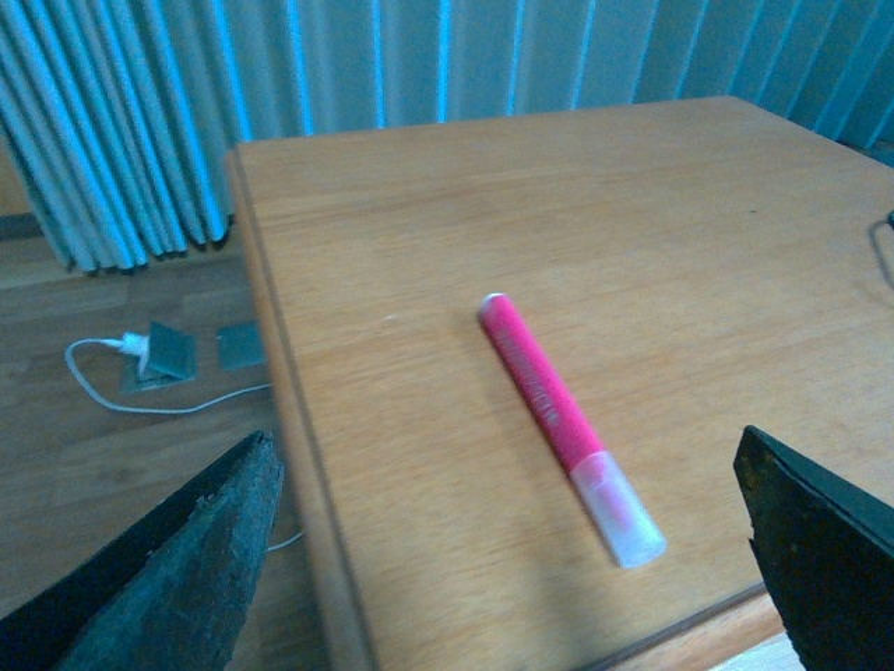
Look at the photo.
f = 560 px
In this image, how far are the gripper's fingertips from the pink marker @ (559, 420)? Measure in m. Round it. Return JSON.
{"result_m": 0.11}

